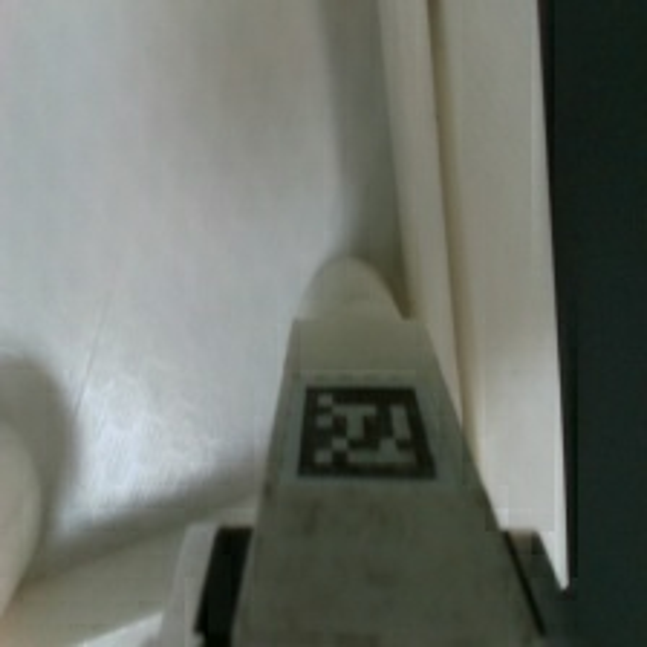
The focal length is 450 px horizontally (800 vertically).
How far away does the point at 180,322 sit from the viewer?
134mm

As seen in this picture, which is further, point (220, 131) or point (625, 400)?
point (625, 400)

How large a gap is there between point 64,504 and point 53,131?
6.3cm

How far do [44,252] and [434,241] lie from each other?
10.8cm

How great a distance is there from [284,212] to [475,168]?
53 millimetres

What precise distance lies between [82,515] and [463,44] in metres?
0.133

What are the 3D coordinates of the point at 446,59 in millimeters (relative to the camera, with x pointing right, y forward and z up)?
(26, 101, 32)

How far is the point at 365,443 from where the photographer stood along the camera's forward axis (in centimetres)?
7.2

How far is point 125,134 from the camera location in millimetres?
125

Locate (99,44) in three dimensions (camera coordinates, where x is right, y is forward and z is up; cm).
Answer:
(-6.1, 12.2, 4.1)

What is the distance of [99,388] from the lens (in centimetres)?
13.6

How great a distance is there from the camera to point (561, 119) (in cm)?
13.3

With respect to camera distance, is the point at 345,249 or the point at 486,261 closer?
the point at 486,261

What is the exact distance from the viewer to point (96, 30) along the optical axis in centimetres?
12.1

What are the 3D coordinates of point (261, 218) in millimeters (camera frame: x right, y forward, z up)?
(-19, 131, 16)

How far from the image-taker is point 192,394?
138mm

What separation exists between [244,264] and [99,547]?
0.069m

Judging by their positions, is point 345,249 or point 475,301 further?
point 345,249

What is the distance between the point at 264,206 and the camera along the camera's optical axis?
0.130 metres

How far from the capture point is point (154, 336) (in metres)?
0.135

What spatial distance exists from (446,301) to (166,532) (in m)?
0.095
